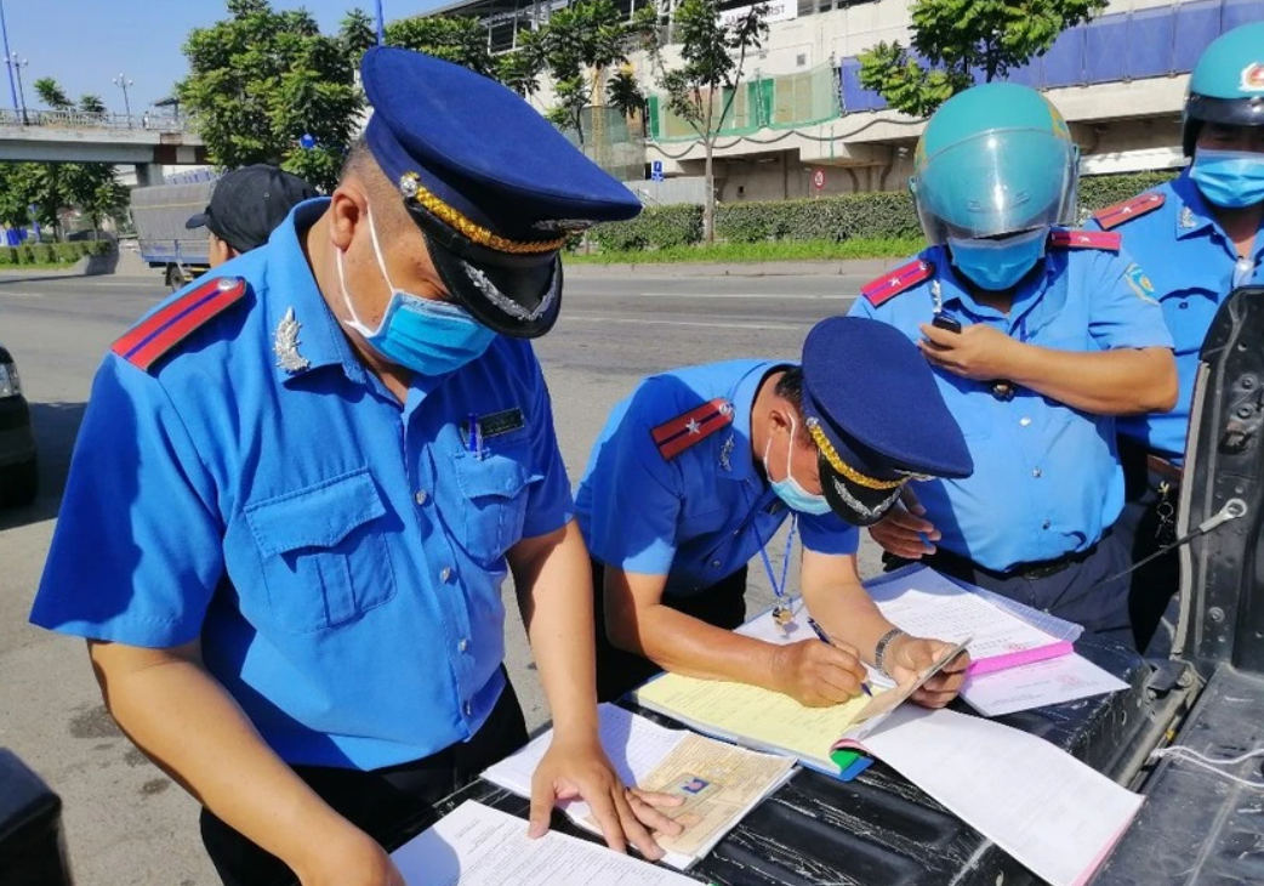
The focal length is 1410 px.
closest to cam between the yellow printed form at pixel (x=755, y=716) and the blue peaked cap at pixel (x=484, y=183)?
The blue peaked cap is the nearer one.
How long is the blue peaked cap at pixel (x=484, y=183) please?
I'd say 0.9 feet.
